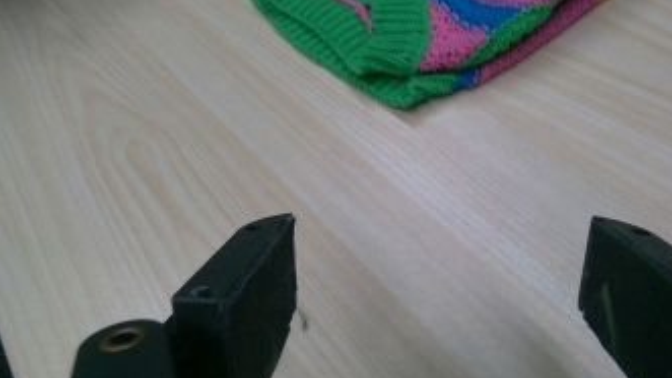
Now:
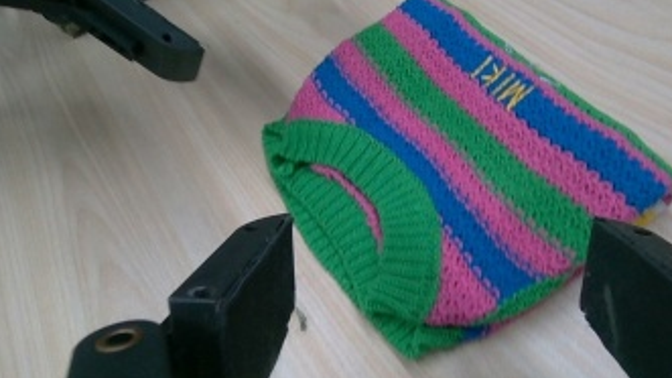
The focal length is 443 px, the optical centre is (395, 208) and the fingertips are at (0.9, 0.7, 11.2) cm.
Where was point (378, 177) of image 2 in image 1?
out of view
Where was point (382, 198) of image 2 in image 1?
out of view
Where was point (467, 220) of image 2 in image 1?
out of view
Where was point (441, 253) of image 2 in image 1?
[429, 15]
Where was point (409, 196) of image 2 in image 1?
out of view
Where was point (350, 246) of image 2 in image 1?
[340, 35]
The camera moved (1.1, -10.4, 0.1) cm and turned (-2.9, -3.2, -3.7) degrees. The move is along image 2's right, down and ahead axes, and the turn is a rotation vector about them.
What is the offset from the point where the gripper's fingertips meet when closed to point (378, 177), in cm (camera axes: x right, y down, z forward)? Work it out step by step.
Match in image 1: out of view, so can't triangulate
Depth ≈ 20.1 cm
Right of the camera = (x − centre x) × depth / focal length = (378 − 395) × 20.1 / 443 = -0.8 cm
Down from the camera = (y − centre y) × depth / focal length = (177 − 208) × 20.1 / 443 = -1.4 cm
Offset = (right, down, depth) − fingertips = (-0.8, -1.4, 20.1) − (0.9, 0.7, 11.2) = (-1.7, -2.1, 8.9) cm
Between the fingers? no
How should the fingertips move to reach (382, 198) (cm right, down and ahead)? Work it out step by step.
Match in image 1: out of view, so can't triangulate
Depth ≈ 19.5 cm
Right of the camera = (x − centre x) × depth / focal length = (382 − 395) × 19.5 / 443 = -0.6 cm
Down from the camera = (y − centre y) × depth / focal length = (198 − 208) × 19.5 / 443 = -0.4 cm
Offset = (right, down, depth) − fingertips = (-0.6, -0.4, 19.5) − (0.9, 0.7, 11.2) = (-1.5, -1.1, 8.3) cm
Between the fingers? no
